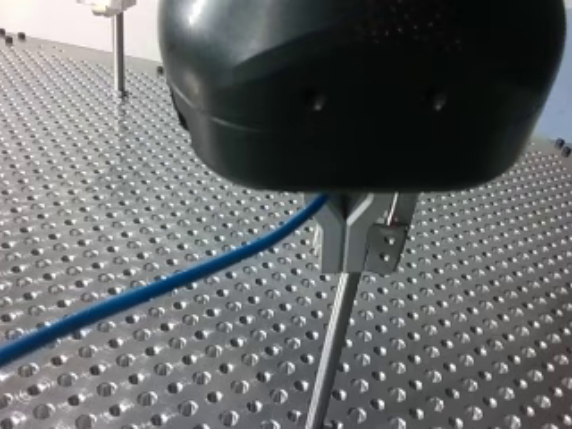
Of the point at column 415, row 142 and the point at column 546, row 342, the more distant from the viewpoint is the point at column 546, row 342.
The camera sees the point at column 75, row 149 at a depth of 48.5 cm.
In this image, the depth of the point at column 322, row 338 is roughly 31.1 cm.
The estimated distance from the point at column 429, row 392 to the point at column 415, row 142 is 23.1 cm.
